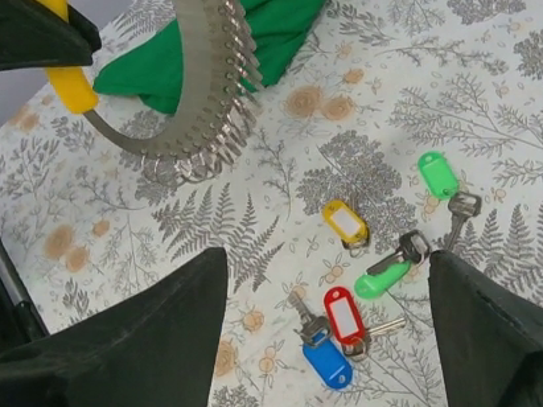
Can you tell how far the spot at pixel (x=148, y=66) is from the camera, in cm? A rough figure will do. 61 centimeters.
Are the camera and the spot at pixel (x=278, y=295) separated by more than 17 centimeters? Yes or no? Yes.
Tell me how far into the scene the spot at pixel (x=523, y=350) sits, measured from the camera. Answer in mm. 74 millimeters.
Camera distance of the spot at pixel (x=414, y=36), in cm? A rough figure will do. 49 centimeters.
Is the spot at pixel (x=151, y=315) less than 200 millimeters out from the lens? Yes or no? Yes.
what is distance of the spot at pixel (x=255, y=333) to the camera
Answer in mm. 422 millimeters.
